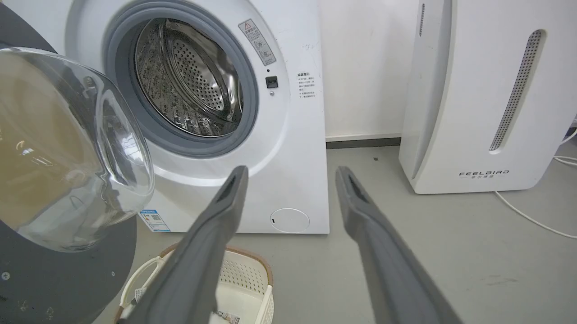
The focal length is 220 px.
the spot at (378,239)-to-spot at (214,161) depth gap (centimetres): 49.5
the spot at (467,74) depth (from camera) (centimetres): 50.2
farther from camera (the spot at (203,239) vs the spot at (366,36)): spot at (366,36)
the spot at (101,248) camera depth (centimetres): 29.2
